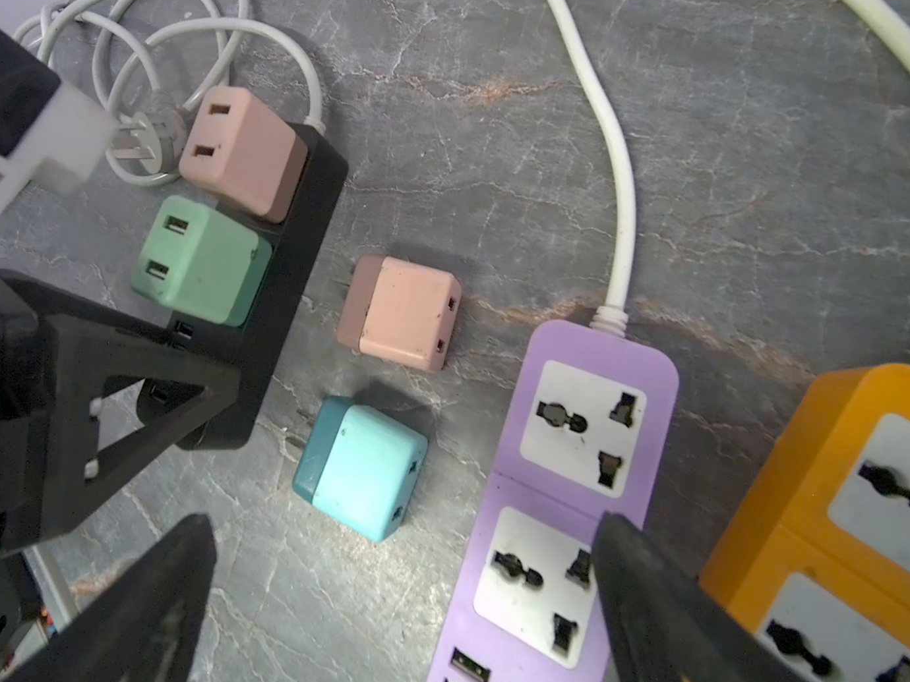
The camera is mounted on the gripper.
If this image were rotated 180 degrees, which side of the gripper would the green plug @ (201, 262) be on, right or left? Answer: Right
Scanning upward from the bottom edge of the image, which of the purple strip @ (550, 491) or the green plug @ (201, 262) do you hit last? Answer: The green plug
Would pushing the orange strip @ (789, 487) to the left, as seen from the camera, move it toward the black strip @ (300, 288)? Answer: Yes
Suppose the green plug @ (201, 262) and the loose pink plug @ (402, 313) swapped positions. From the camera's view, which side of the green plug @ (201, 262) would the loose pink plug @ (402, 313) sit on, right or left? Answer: Left
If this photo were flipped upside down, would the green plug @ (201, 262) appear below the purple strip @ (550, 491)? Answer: Yes
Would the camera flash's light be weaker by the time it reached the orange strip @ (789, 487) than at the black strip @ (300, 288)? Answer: No
